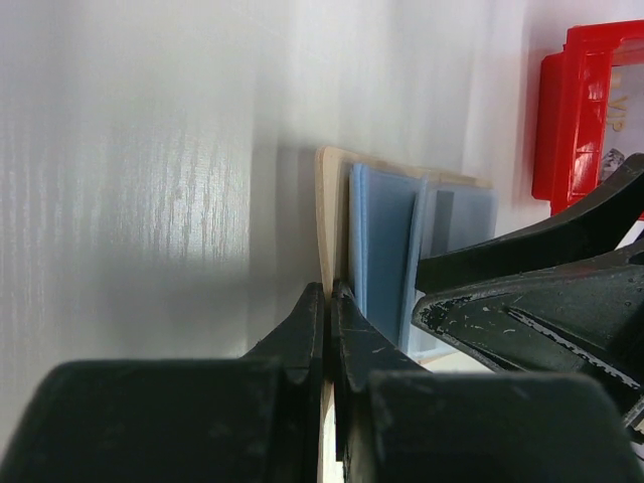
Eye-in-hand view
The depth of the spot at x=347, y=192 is 5.7in.
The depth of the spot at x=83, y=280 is 4.0in.
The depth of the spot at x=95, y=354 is 4.2in.
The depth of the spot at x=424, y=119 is 7.5in.
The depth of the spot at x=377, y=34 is 6.4in.
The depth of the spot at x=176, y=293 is 4.7in.
